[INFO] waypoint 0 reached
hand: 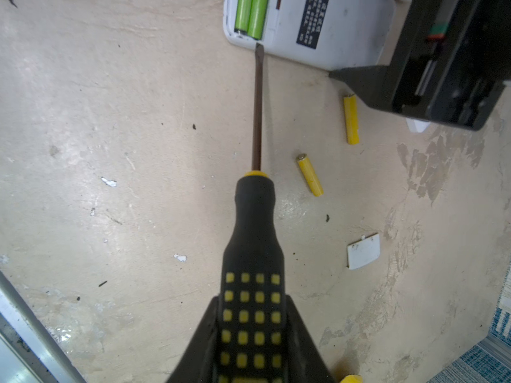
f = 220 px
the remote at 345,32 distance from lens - 16.4 centimeters
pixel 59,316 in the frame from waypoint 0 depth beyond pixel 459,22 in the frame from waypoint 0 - 7.3 centimeters
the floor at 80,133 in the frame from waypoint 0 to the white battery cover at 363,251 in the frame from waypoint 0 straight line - 30.0 centimeters
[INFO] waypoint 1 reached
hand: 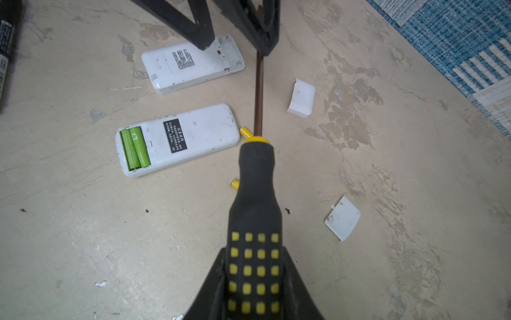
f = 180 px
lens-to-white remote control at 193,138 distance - 20.9 centimeters
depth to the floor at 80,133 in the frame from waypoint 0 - 13.7 centimeters
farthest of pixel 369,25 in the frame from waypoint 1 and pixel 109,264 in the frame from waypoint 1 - Pixel 369,25 in the frame from waypoint 1
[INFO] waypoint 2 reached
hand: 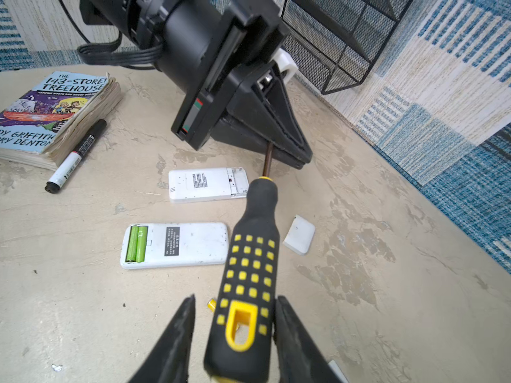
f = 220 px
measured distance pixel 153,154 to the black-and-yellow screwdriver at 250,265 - 33.3 centimeters
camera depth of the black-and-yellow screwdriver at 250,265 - 8.8 centimeters
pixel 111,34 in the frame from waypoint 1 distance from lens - 24.0 centimeters
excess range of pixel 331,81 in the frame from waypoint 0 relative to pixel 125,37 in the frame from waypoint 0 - 6.0 centimeters
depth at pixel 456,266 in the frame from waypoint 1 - 26.6 centimeters
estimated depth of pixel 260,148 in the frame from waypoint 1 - 8.9 centimeters
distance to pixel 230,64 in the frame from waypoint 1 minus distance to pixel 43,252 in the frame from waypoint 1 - 8.8 centimeters
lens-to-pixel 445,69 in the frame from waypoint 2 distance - 42.9 centimeters
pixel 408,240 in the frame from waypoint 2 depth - 40.1 centimeters
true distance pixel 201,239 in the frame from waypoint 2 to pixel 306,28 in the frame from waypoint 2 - 60.7 centimeters
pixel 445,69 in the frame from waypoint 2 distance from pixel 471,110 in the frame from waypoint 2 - 8.1 centimeters
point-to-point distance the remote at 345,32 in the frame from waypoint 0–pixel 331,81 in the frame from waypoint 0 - 3.5 centimeters
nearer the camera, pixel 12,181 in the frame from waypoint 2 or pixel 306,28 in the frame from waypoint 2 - Pixel 12,181 in the frame from waypoint 2
